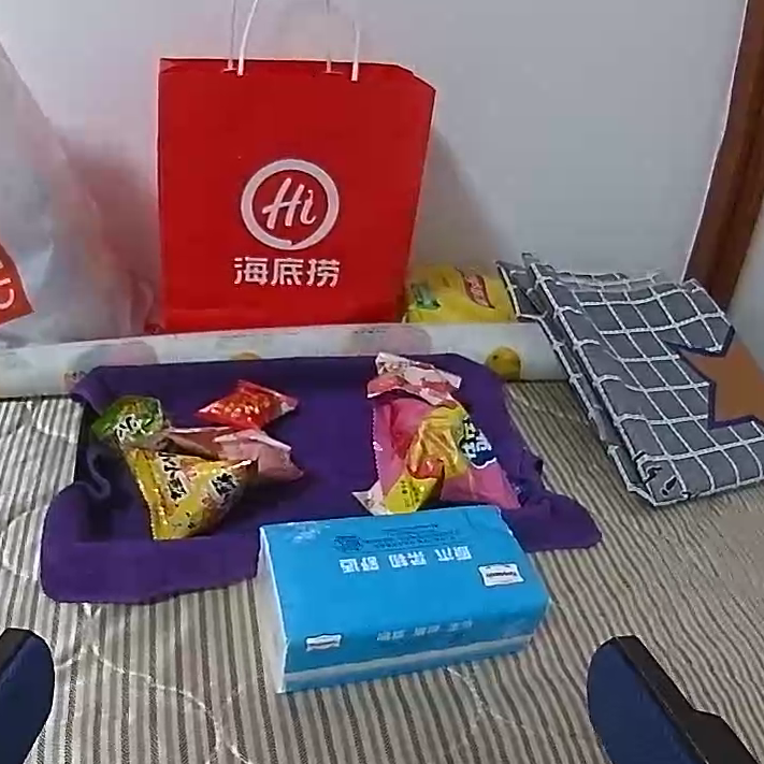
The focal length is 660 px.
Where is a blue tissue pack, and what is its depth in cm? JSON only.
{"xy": [359, 595], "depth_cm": 35.2}
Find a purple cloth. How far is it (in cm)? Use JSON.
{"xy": [96, 547], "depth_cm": 38.8}
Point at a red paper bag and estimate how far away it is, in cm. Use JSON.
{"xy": [287, 164], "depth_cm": 52.2}
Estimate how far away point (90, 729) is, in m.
0.331
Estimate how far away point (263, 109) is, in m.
0.486
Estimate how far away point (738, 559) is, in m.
0.476
